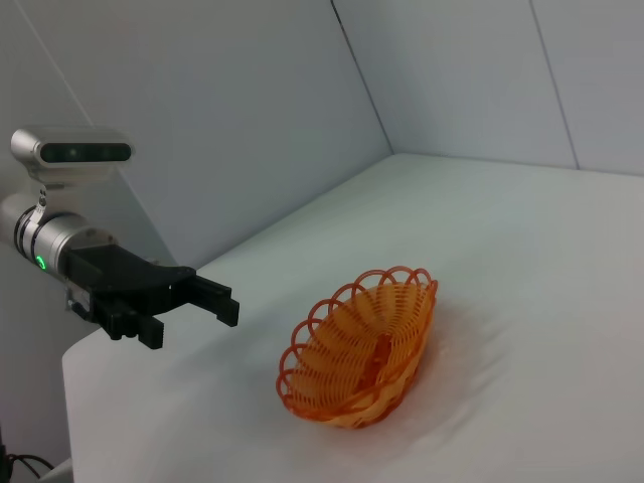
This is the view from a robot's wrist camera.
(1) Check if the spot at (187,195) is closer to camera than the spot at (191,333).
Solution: no
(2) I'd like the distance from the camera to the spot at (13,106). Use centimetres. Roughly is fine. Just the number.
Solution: 86
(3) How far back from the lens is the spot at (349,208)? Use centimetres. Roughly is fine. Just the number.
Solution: 86
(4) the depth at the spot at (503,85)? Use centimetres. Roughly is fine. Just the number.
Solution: 68
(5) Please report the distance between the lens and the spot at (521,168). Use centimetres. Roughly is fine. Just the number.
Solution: 72
